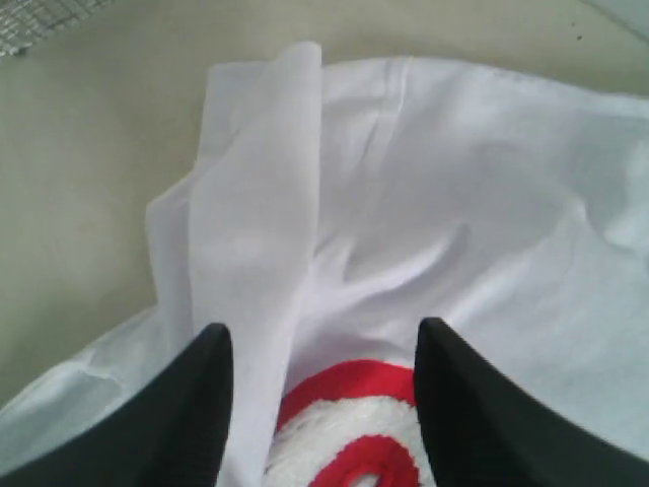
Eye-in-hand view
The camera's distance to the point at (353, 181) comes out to 19.6 centimeters.
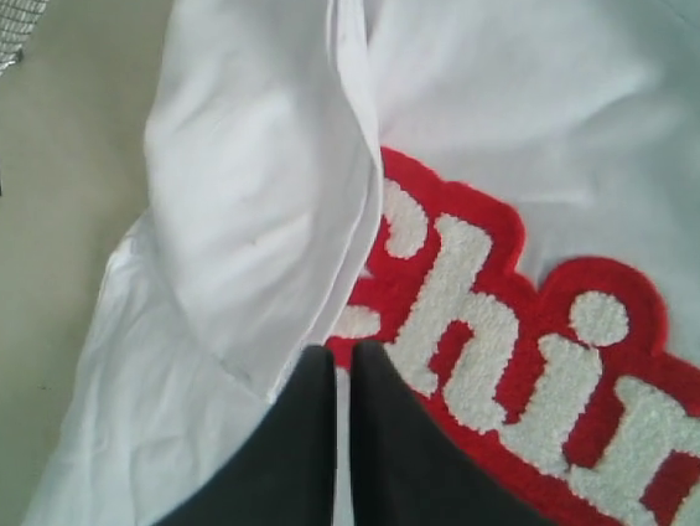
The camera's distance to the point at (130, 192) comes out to 29.3 centimeters.
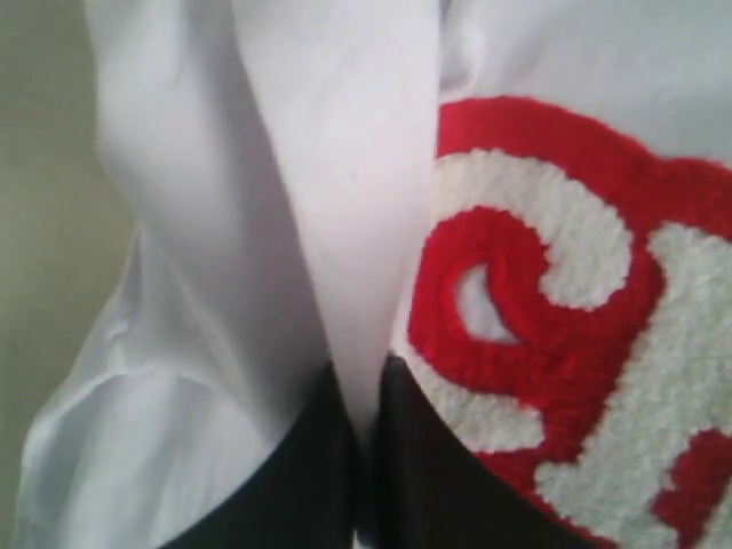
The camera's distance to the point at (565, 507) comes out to 11.4 centimeters.
